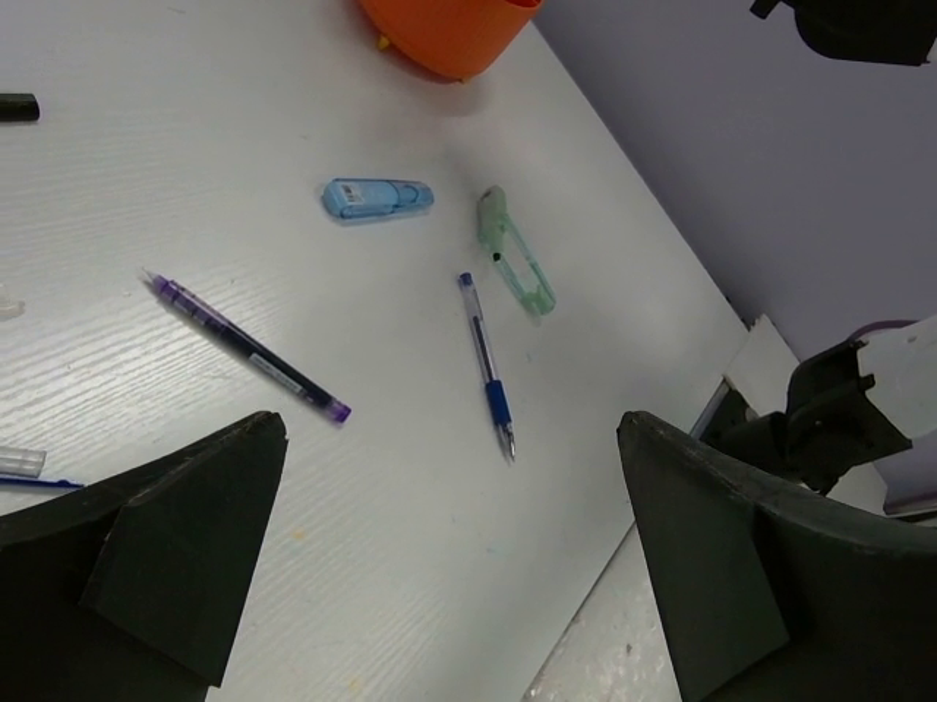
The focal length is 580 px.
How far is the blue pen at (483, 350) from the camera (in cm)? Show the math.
Real size ~ 13.5 cm
Opposite edges: (463, 274), (513, 459)
Apparent size = sqrt((513 - 463)**2 + (459 - 274)**2) = 192 px
Distance = focal length * real size / apparent size = 580 * 13.5 / 192 = 40.8 cm
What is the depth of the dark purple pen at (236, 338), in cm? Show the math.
Real size ~ 12.1 cm
Opposite edges: (144, 272), (347, 418)
Apparent size = sqrt((347 - 144)**2 + (418 - 272)**2) = 250 px
Distance = focal length * real size / apparent size = 580 * 12.1 / 250 = 28.1 cm
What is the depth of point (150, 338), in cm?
26.4
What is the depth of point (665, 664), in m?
0.37
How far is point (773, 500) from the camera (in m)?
0.09
